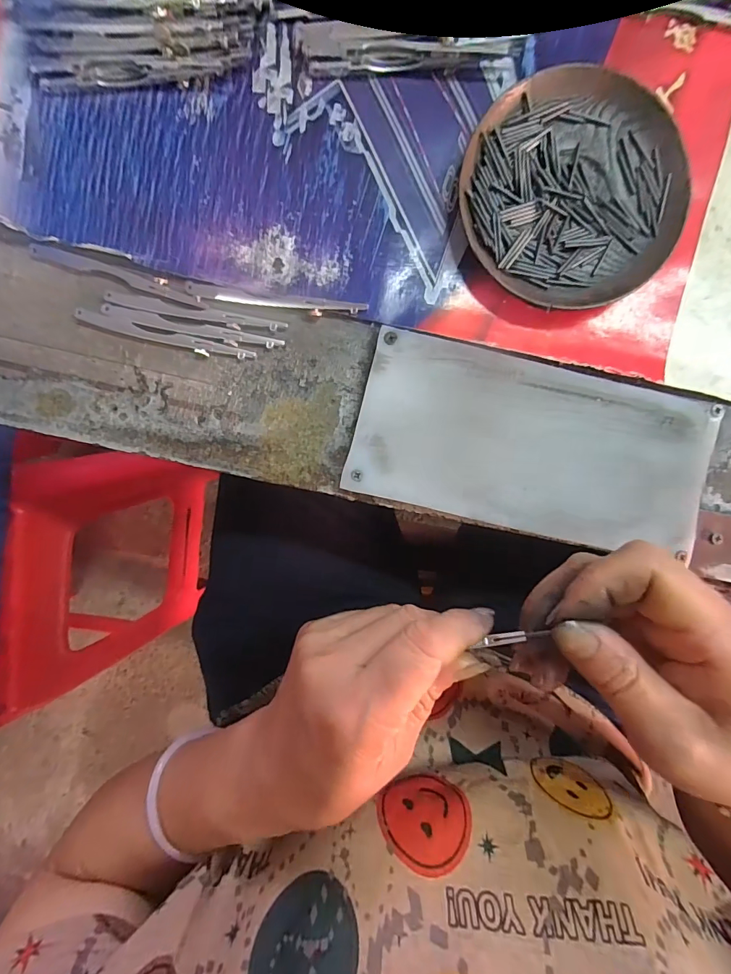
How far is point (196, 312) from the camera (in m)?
0.236
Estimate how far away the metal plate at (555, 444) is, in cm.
23.9
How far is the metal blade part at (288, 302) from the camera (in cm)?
23.8
